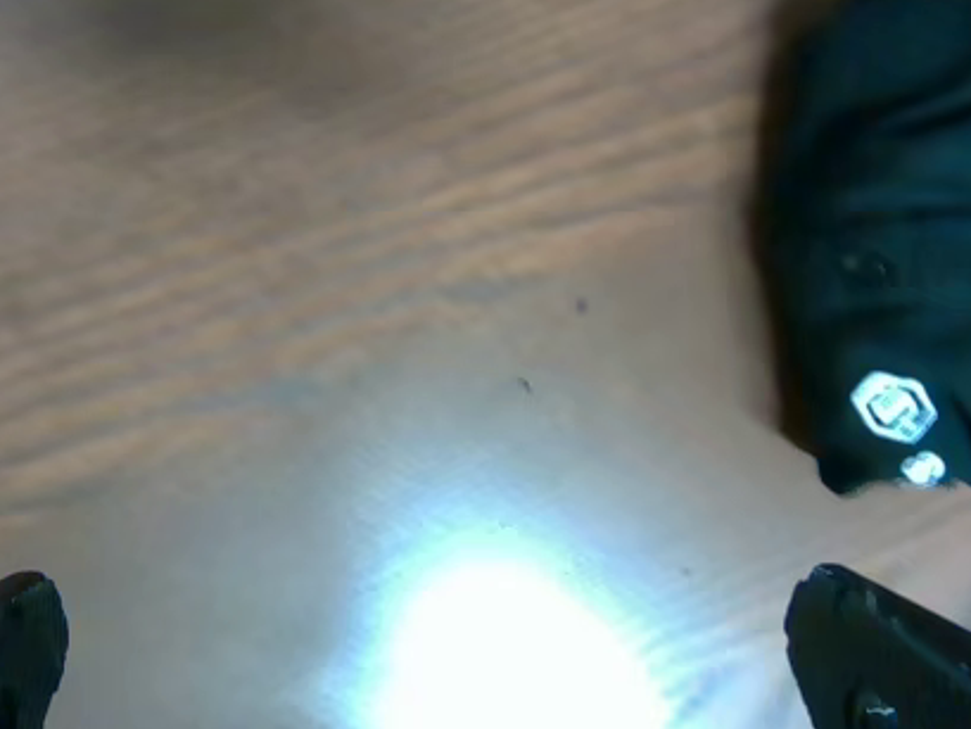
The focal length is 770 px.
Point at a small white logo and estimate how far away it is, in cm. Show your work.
Position in the image: (889, 397)
Edge pixels: (866, 377), (921, 432)
Apparent size = √((921 - 866)² + (432 - 377)²) = 78 px
True size ≈ 2.6 cm
Depth = focal length · true size / apparent size = 770 · 2.6 / 78 = 25.7 cm
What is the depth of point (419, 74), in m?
0.298
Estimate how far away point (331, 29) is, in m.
0.293
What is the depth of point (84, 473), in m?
0.285
